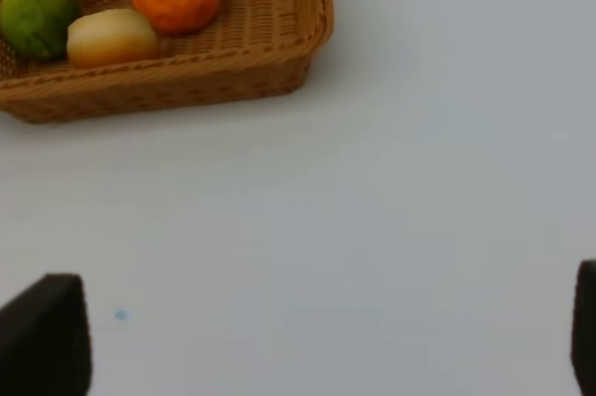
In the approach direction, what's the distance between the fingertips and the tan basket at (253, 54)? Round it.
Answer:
37 centimeters.
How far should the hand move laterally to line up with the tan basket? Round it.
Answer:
4 centimeters left.
